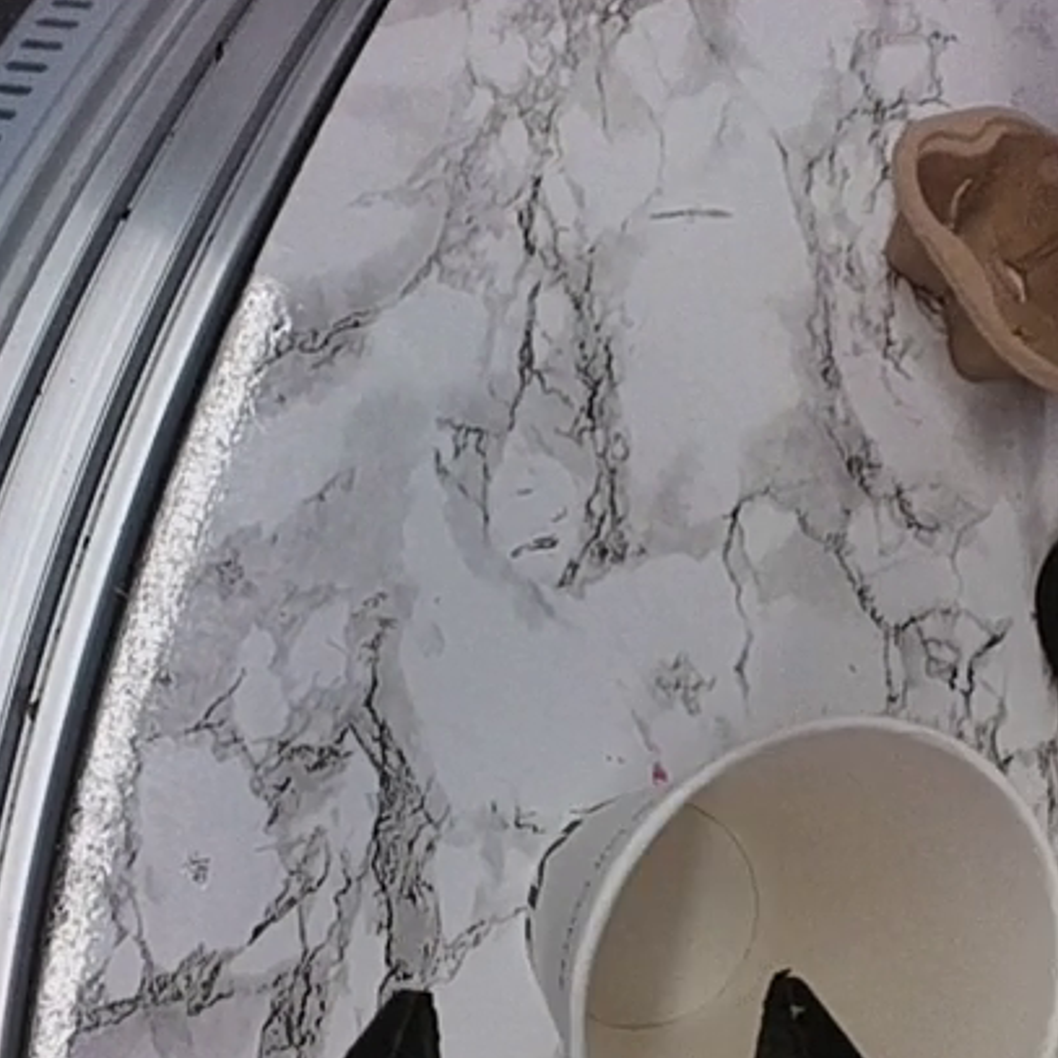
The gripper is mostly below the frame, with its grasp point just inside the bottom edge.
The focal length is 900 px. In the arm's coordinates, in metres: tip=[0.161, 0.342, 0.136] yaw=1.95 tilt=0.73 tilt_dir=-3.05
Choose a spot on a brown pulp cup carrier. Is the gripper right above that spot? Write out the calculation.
Brown pulp cup carrier: at (1054, 245)
Going straight down, the gripper lands at: (469, 903)
Offset right in the image ≈ 0.201 m
Offset up in the image ≈ 0.213 m
Image right, in the arm's axes = (cos(yaw), sin(yaw)) = (cos(1.95), sin(1.95)) = (-0.370, 0.929)
Image up, in the arm's axes = (-sin(yaw), cos(yaw)) = (-0.929, -0.370)
Move = offset right * image right + offset up * image up = 0.201 * (-0.370, 0.929) + 0.213 * (-0.929, -0.370) = (-0.272, 0.108) m
Goal = tip + move = (0.161, 0.342) + (-0.272, 0.108) = (-0.111, 0.450) m
Distance to move = sqrt((-0.272)^2 + 0.108^2) = 0.293 m
Lined up (within 0.02 m)? 0.293 >= 0.02, so no
